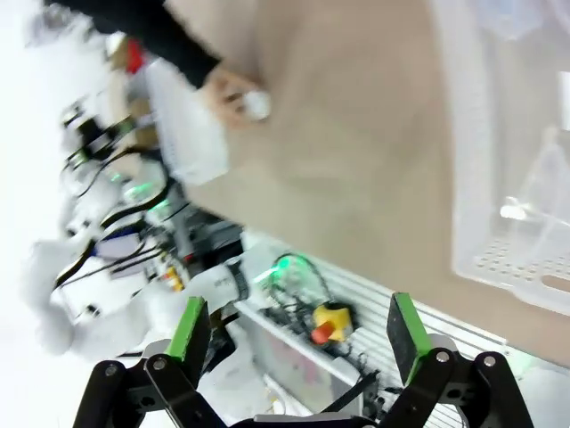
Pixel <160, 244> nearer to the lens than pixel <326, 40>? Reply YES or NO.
NO
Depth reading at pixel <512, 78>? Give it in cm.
about 21.9 centimetres
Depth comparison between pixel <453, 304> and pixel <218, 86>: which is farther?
pixel <218, 86>
